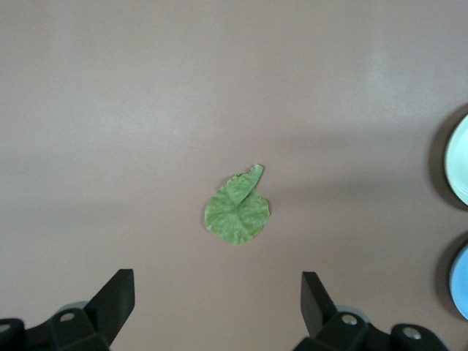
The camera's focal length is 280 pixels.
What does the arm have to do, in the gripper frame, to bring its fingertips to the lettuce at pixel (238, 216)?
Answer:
1.3 centimeters to the right, then 3.1 centimeters down, then 32.6 centimeters forward
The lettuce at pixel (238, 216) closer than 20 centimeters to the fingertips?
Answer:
No
